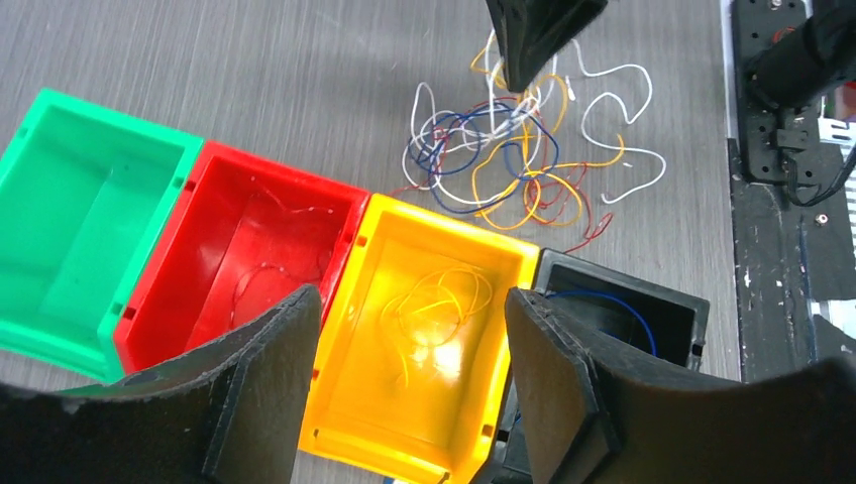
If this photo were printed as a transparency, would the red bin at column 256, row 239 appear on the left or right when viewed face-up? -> left
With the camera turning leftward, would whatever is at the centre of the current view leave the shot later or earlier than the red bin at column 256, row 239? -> earlier
